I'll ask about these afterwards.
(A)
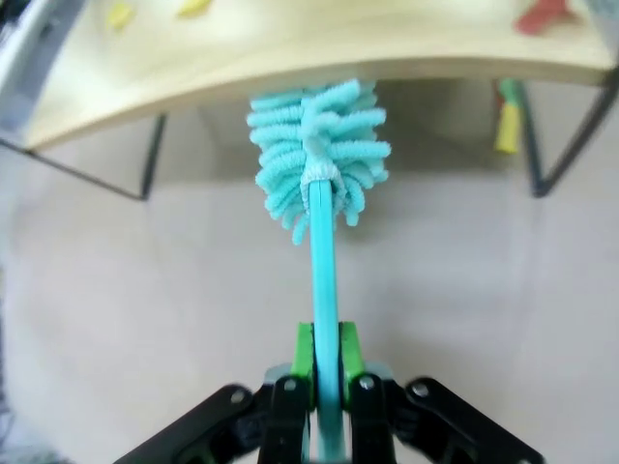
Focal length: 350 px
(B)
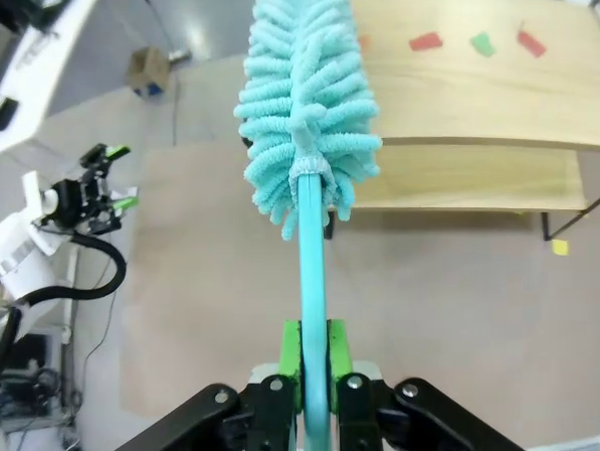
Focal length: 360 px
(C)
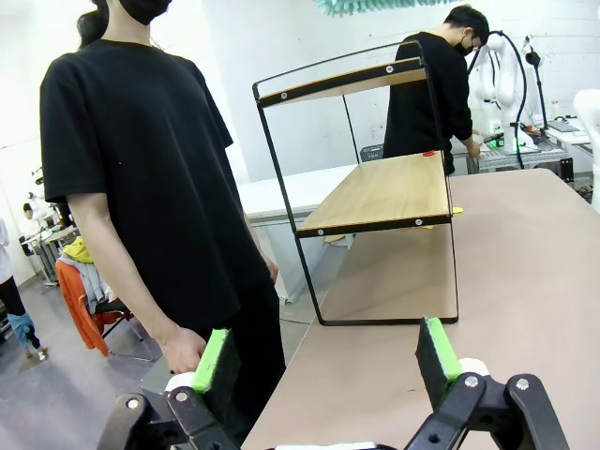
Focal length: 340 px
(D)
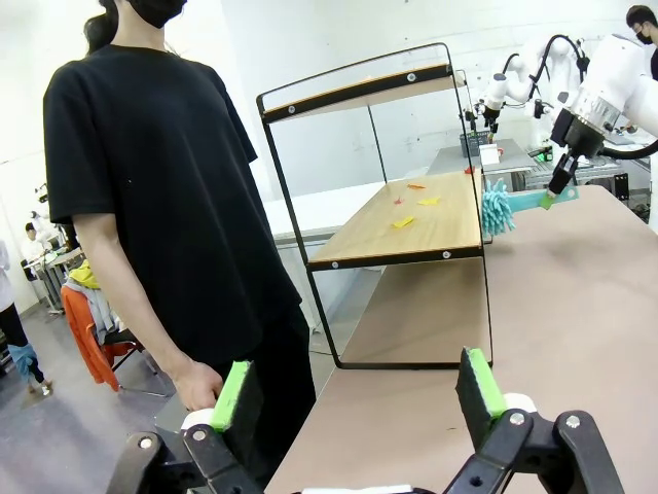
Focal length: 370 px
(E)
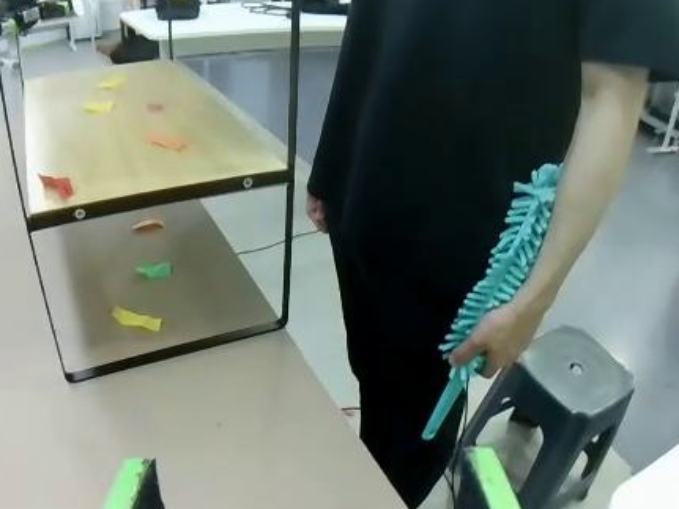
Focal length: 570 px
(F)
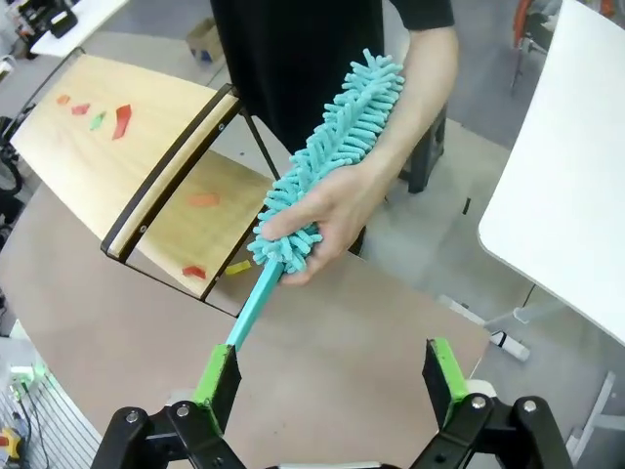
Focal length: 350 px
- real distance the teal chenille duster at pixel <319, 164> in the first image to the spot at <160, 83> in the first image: 10.7 cm.
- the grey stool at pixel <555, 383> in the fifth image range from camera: 114.8 cm.
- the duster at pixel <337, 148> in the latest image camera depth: 35.0 cm.
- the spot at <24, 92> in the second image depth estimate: 113.6 cm.
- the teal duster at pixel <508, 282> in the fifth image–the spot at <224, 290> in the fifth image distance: 32.7 cm.
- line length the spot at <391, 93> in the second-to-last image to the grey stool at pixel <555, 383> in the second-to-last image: 79.0 cm.
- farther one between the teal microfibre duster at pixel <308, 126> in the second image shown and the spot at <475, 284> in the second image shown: The spot at <475, 284> in the second image shown.
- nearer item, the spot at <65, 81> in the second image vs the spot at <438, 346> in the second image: The spot at <438, 346> in the second image.
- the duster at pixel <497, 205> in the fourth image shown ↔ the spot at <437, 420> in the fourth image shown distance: 43.7 cm.
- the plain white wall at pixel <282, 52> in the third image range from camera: 273.6 cm.
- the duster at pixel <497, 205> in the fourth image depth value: 64.3 cm.
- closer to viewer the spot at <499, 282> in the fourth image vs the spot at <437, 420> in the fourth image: The spot at <437, 420> in the fourth image.
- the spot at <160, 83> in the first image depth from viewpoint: 16.8 cm.
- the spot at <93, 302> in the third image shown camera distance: 193.4 cm.
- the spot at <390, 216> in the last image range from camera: 156.8 cm.
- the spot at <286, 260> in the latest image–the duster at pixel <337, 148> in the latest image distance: 12.6 cm.
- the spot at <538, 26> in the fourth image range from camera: 271.1 cm.
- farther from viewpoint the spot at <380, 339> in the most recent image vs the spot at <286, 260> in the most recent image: The spot at <380, 339> in the most recent image.
